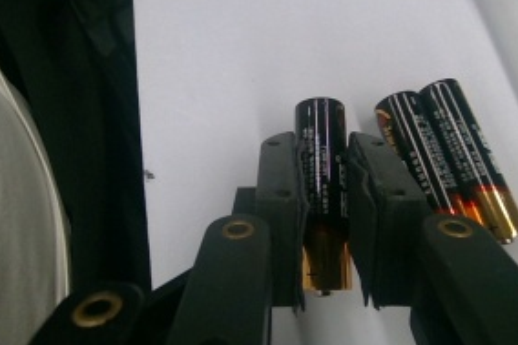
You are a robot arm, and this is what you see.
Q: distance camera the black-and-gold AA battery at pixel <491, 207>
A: 4.2 inches
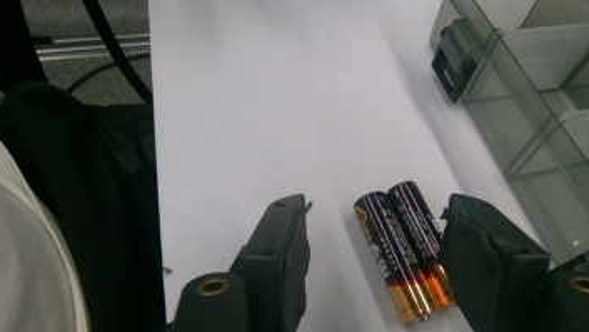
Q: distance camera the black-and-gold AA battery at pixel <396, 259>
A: 5.1 inches
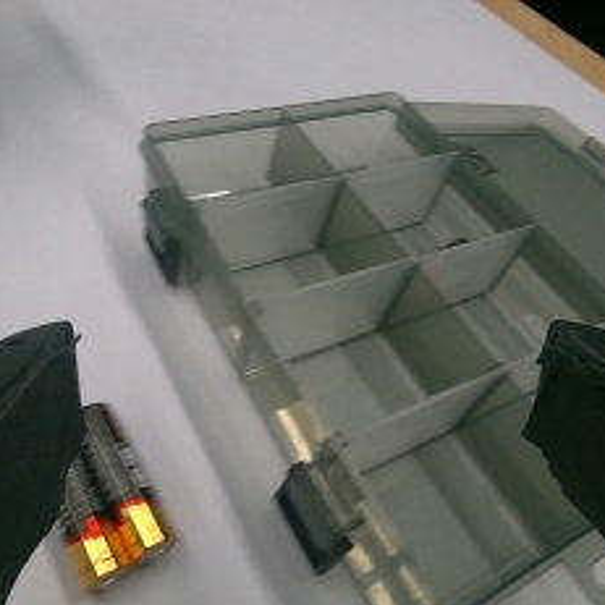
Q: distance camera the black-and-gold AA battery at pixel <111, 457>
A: 6.6 inches
